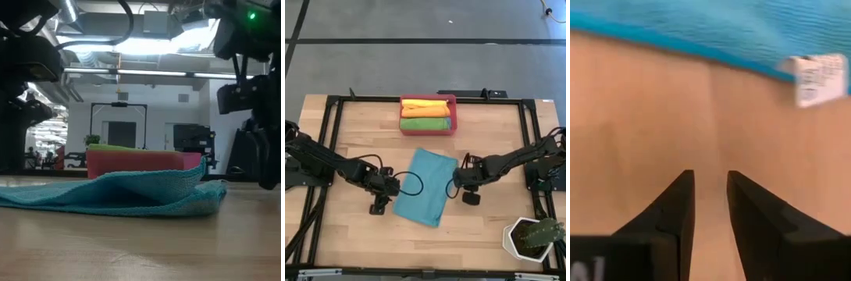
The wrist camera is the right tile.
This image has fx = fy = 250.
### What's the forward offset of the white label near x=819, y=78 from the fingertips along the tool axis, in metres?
Still 0.013 m.

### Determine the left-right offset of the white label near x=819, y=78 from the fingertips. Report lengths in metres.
0.043 m to the right or so.

